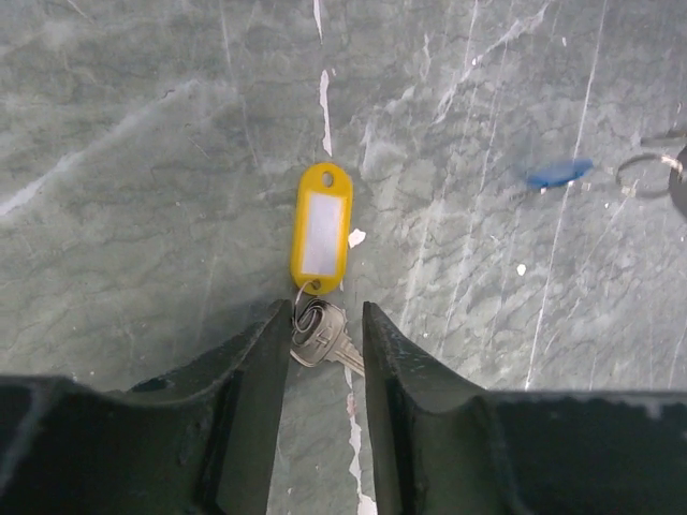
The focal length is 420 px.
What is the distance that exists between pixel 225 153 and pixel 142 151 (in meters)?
0.025

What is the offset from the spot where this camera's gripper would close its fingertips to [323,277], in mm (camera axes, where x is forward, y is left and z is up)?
(8, 8, 12)

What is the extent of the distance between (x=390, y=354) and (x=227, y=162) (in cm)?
8.4

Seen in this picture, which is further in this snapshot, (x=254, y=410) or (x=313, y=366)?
(x=313, y=366)

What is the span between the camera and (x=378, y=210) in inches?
6.83

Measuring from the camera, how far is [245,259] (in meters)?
0.144

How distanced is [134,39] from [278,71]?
45 millimetres

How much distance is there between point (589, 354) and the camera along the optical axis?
0.280 m

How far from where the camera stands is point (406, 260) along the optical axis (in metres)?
0.184

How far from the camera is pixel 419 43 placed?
17.8 centimetres

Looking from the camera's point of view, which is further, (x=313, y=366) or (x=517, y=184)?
(x=517, y=184)

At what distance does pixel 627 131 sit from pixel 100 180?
0.318 meters

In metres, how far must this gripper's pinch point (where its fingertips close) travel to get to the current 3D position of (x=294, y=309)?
0.019

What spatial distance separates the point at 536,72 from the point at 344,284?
6.36 inches

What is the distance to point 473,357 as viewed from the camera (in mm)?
215

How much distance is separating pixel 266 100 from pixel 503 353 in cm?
17.7

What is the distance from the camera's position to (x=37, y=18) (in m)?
0.108

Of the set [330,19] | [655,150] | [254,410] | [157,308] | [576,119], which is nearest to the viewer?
[254,410]

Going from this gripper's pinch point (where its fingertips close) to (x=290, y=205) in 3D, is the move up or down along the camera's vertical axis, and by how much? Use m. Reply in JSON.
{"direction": "up", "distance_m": 0.038}

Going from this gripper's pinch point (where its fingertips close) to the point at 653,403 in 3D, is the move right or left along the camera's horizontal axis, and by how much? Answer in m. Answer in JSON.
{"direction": "right", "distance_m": 0.024}

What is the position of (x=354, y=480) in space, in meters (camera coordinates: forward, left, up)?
(0.179, -0.005, -0.094)

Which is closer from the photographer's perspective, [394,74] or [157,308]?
[157,308]

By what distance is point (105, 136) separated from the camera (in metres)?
0.119

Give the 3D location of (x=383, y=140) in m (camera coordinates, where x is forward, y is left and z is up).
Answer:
(0.172, -0.017, 0.049)

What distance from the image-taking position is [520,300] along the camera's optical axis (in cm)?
23.2

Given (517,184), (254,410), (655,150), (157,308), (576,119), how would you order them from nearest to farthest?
(254,410), (157,308), (517,184), (576,119), (655,150)

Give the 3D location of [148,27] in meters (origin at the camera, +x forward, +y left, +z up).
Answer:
(0.122, 0.057, 0.068)
